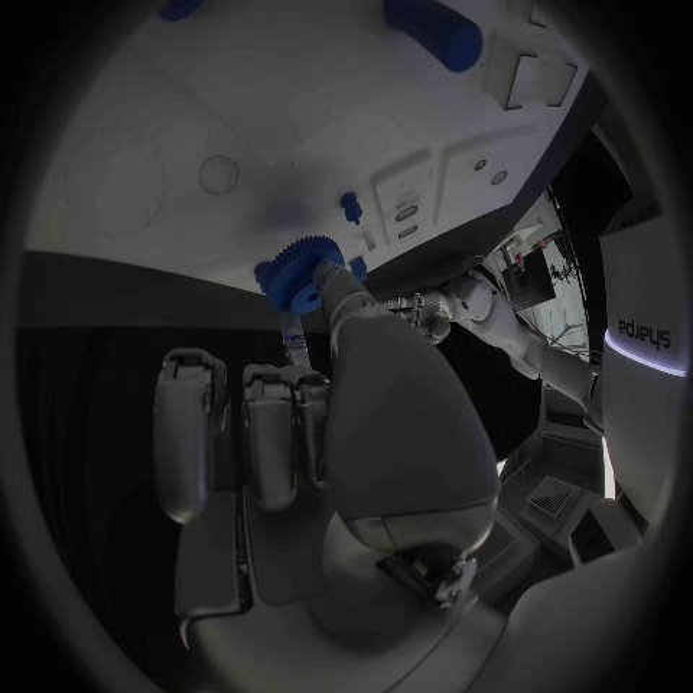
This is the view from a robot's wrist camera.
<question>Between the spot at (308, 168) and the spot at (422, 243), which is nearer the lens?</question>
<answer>The spot at (422, 243) and the spot at (308, 168) differ in depth, and the closer of them is the spot at (308, 168).</answer>
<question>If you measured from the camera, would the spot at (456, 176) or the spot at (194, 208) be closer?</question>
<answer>Of the spot at (456, 176) and the spot at (194, 208), the lower depth value goes to the spot at (194, 208).</answer>
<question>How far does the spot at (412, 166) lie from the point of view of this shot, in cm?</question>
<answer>The depth of the spot at (412, 166) is 12.0 cm.</answer>
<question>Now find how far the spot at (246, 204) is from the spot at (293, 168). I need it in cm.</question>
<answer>The distance of the spot at (293, 168) from the spot at (246, 204) is about 3.7 cm.</answer>
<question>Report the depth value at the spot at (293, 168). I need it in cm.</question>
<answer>Seen from the camera, the spot at (293, 168) lies at a depth of 9.9 cm.</answer>
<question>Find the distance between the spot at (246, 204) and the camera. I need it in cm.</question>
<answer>The distance from the camera to the spot at (246, 204) is 10.7 cm.</answer>
